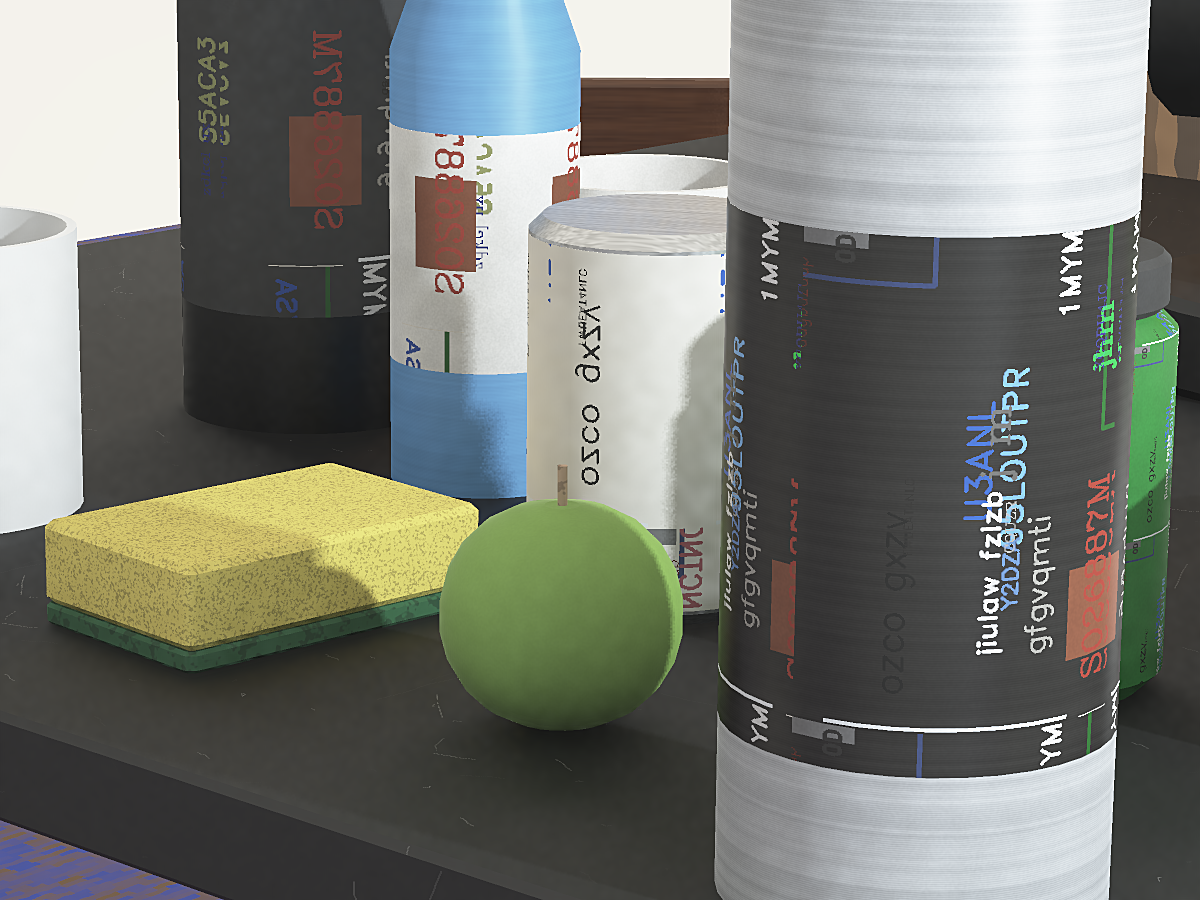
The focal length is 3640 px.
1. Estimate how far from the lens the sponge located at (253, 565) is.
About 968 mm from the camera.
2. What's the camera depth reading for pixel (367, 338)?
It's roughly 1224 mm from the lens.
3. What's farther from the viewpoint: pixel (323, 94) or pixel (259, 794)?
Pixel (323, 94) is deeper.
4. Work out how far the sponge located at (253, 565) is from pixel (710, 438).
130 mm
5. What's the distance to pixel (242, 204) from the camera position?
That's 1211 mm.
